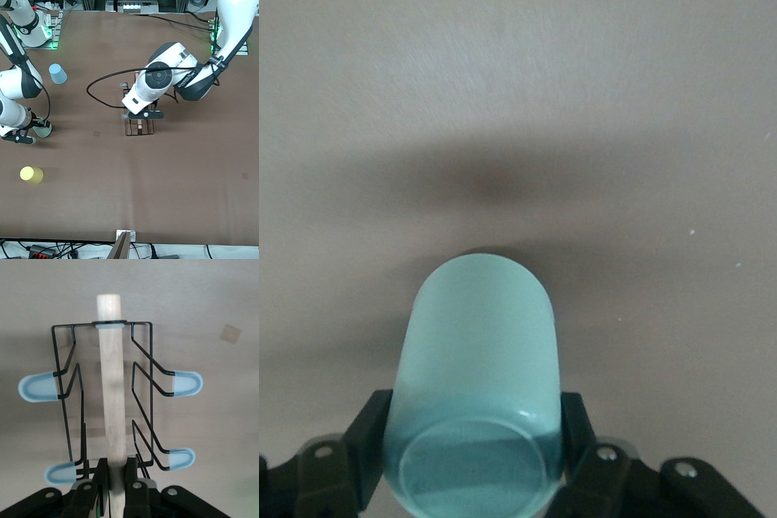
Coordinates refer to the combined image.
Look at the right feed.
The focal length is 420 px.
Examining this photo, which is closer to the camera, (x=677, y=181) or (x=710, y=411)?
(x=677, y=181)

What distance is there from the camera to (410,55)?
17.8 cm

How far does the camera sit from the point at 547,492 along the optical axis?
0.437ft

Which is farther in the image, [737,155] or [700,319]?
[700,319]

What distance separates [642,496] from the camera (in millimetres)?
104

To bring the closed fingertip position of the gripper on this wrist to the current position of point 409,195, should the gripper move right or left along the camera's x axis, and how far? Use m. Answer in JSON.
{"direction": "left", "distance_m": 0.037}

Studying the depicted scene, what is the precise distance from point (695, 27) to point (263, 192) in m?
0.208

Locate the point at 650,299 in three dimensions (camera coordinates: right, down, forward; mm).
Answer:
(69, 21, 220)

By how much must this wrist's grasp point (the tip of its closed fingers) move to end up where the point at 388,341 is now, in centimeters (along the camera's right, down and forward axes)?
(-5.4, -1.6, 5.8)

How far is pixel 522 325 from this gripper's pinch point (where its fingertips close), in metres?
0.038

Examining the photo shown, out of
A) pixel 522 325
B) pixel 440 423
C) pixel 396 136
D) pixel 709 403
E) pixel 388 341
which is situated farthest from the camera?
pixel 709 403

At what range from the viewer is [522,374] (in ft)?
0.453

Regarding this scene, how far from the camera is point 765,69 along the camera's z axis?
187mm

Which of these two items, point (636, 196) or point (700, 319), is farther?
point (700, 319)

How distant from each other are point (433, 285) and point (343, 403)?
0.323ft

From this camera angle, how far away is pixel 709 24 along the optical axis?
0.180 metres

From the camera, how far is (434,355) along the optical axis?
145mm

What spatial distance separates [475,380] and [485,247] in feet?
0.288

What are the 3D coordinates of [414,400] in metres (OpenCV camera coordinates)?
(-0.032, 0.044, 0.128)

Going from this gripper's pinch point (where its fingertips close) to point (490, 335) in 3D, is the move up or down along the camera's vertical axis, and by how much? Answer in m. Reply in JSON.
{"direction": "up", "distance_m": 0.033}

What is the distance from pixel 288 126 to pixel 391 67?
0.178 feet

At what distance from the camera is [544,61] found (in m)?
0.181

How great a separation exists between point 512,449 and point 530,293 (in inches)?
3.00

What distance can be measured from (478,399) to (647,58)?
0.158 meters

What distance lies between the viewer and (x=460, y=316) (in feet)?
0.533

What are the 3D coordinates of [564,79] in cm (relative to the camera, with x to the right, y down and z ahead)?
(2.1, -7.9, 18.4)

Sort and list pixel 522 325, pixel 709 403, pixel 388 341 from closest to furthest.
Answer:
pixel 522 325, pixel 388 341, pixel 709 403
